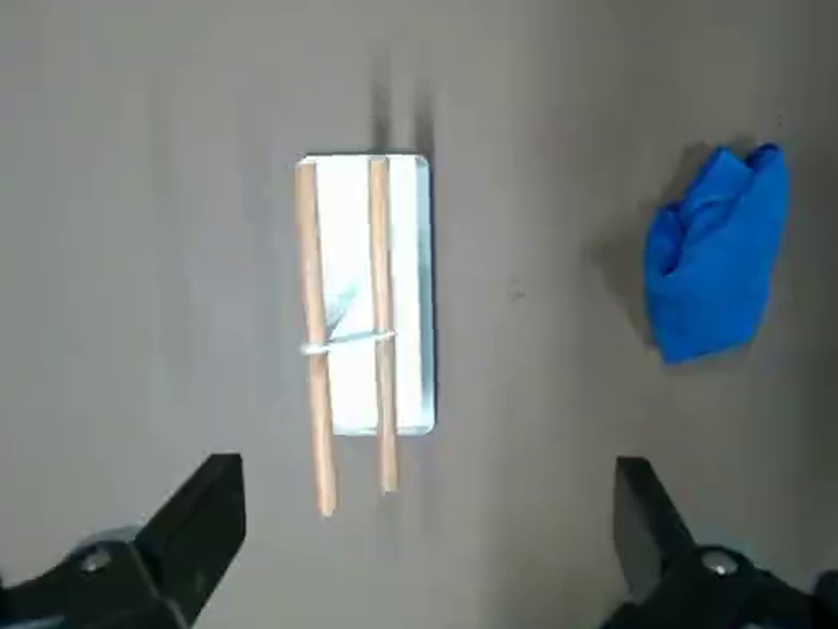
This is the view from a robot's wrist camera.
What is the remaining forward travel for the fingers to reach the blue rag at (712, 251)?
Along where the gripper points, the separation between its tips and the blue rag at (712, 251) is 34.2 centimeters.
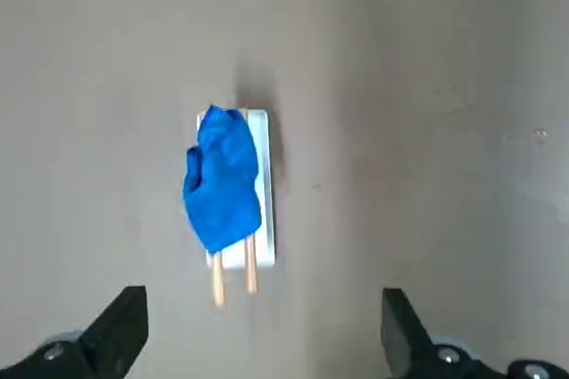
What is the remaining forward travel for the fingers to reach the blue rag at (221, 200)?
Along where the gripper points, the separation between its tips and the blue rag at (221, 200) is 28.5 centimeters.
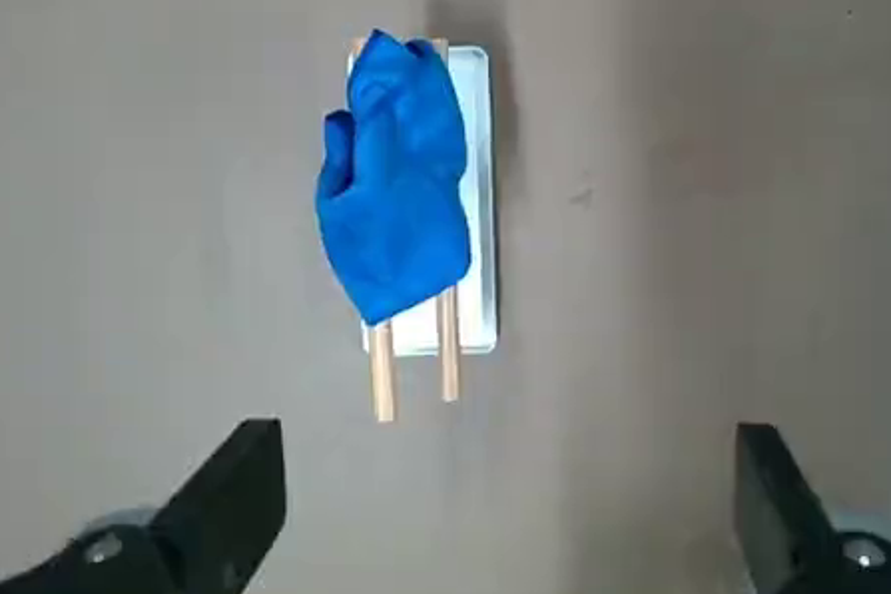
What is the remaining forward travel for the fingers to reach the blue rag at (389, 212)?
Along where the gripper points, the separation between its tips and the blue rag at (389, 212) is 27.9 centimeters.
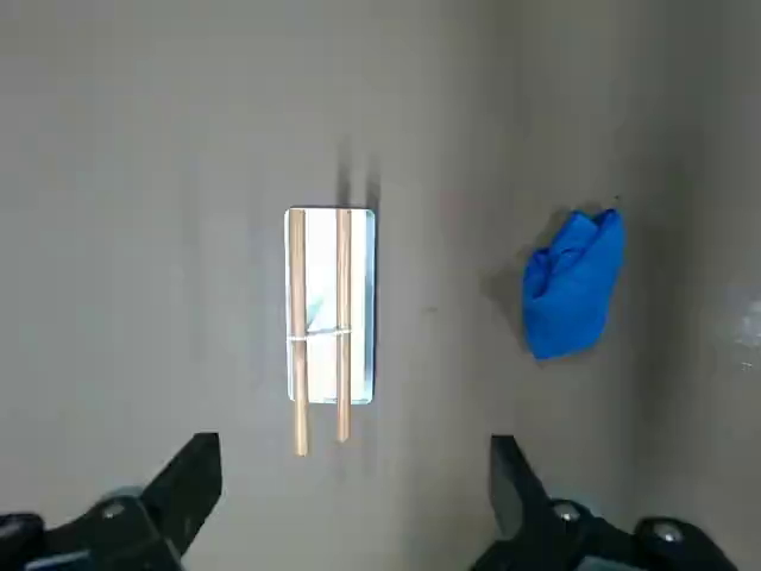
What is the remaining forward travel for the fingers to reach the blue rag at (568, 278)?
Along where the gripper points, the separation between its tips and the blue rag at (568, 278) is 37.4 centimeters.
